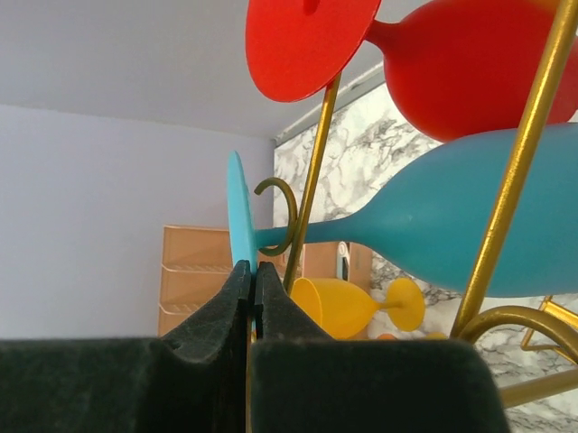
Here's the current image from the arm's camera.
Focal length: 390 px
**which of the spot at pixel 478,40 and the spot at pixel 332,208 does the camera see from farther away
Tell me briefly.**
The farther one is the spot at pixel 332,208.

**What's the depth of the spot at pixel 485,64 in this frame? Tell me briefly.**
About 18.2 centimeters.

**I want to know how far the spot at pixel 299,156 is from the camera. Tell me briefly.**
Roughly 87.8 centimeters.

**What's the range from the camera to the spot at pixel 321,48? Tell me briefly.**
It's 13.2 centimeters away.

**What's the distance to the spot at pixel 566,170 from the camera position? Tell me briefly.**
Estimated at 15.2 centimeters.

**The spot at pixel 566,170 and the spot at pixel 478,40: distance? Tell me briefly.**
About 7.0 centimeters, straight-line.

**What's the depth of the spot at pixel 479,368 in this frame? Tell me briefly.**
It's 3.3 centimeters away.

